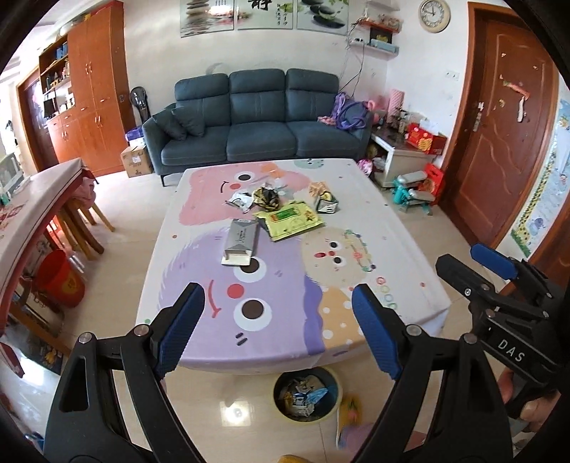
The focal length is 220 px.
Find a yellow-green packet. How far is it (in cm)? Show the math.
Position in the image: (290, 220)
Edge pixels: (266, 226), (315, 211)
Size in the image = √((315 - 266)² + (226 - 211)²) = 51 px
Actual size ≈ 13.4 cm
Depth = focal length · actual size / size in the image = 220 · 13.4 / 51 = 57.8 cm
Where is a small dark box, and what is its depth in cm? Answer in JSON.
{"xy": [326, 204], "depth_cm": 58.9}
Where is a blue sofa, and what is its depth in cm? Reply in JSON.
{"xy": [257, 120], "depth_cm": 229.5}
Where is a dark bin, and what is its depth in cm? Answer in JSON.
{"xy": [306, 394], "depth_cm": 68.1}
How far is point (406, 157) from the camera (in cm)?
176.1
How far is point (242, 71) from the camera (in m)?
2.05
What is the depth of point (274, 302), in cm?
39.0
